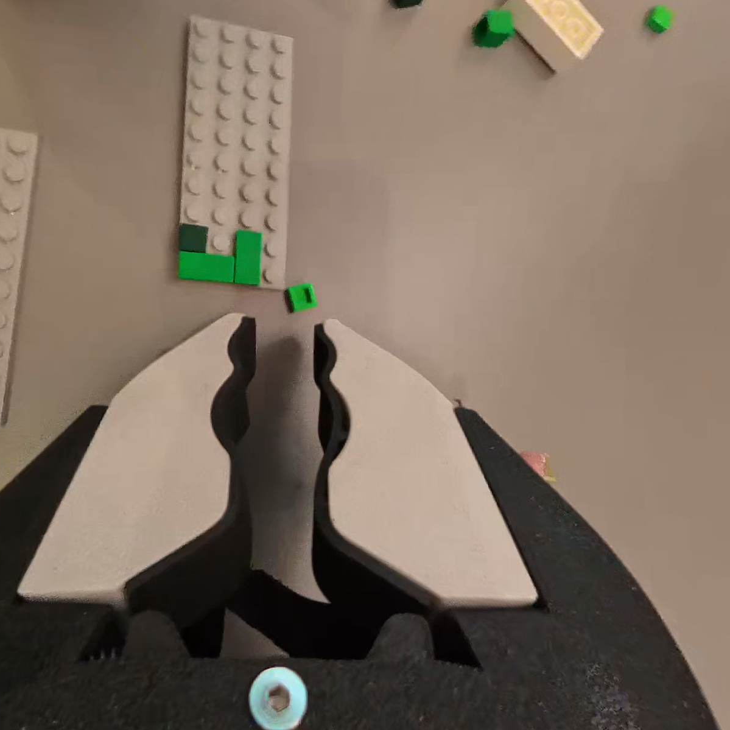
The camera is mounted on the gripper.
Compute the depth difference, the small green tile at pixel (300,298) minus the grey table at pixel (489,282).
Roughly -3.0 cm

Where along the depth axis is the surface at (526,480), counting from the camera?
Roughly 8.5 cm

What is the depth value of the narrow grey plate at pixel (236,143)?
Roughly 14.6 cm

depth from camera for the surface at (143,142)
Roughly 13.5 cm

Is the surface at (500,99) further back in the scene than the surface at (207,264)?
Yes

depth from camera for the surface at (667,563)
Roughly 21.1 cm

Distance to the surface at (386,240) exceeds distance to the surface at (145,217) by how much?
Roughly 3.2 cm

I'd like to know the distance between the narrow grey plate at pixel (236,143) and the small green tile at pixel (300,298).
Roughly 5.2 cm

